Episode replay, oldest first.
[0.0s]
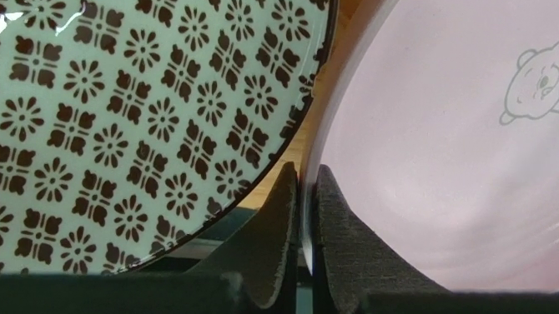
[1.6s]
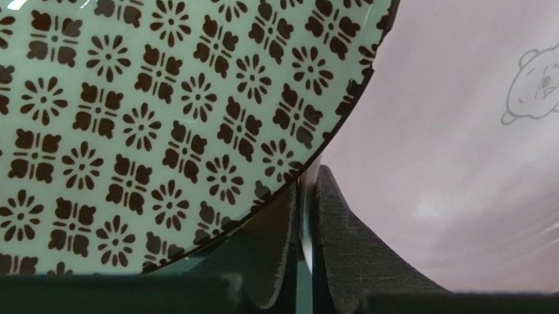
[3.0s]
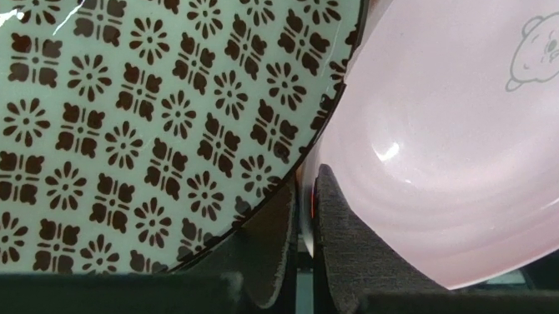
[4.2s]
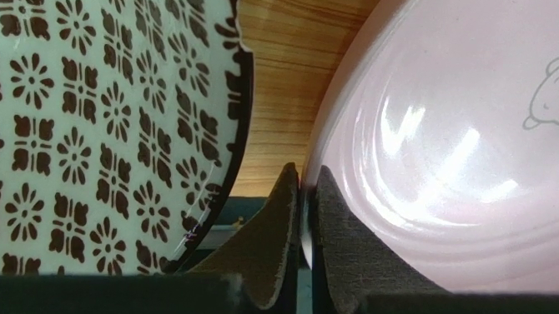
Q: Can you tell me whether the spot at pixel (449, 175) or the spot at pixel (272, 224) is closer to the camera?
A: spot at pixel (272, 224)
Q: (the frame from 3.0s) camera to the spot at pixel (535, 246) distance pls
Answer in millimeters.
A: 226
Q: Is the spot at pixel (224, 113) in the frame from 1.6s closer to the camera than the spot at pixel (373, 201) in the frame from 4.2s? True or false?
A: True.
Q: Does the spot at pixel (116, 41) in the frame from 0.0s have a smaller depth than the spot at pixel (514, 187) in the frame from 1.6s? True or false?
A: True.
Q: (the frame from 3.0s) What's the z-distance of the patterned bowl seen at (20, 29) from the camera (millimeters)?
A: 120
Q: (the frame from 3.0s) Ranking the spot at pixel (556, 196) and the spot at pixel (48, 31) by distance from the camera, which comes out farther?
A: spot at pixel (556, 196)
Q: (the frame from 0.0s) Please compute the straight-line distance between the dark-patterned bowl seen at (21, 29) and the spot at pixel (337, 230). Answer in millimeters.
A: 83
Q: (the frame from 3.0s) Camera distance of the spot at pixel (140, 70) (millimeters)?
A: 127
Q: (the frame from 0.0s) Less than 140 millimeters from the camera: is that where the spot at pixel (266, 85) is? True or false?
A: True.
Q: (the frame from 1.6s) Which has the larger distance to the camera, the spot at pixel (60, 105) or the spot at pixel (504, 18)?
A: spot at pixel (504, 18)
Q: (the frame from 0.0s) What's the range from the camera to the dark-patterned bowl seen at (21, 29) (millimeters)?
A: 122
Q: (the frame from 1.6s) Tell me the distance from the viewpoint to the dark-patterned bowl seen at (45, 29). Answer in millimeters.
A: 117
